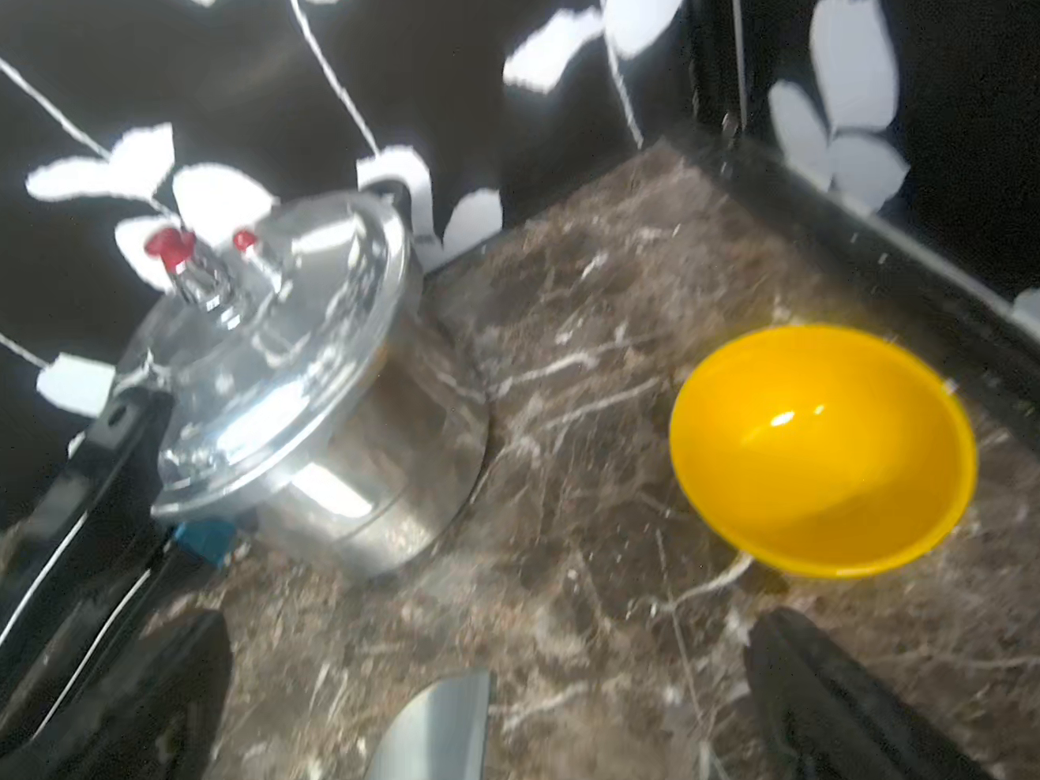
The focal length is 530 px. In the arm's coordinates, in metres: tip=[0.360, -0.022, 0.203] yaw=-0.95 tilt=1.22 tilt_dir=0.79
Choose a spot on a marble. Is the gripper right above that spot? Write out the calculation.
Marble: pixel (1038, 635)
Where the gripper would land: (673, 748)
Offset right in the image ≈ 0.145 m
Offset up in the image ≈ 0.029 m
Image right, in the arm's axes = (cos(yaw), sin(yaw)) = (cos(-0.95), sin(-0.95)) = (0.582, -0.813)
Image up, in the arm's axes = (-sin(yaw), cos(yaw)) = (0.813, 0.582)
Move = offset right × image right + offset up × image up = 0.145 × (0.582, -0.813) + 0.029 × (0.813, 0.582) = (0.108, -0.101) m
Target = tip + move = (0.360, -0.022) + (0.108, -0.101) = (0.468, -0.123) m
Distance to move = √(0.108² + (-0.101)²) = 0.148 m
Lined up (within 0.02 m)? 0.148 ≥ 0.02, so no
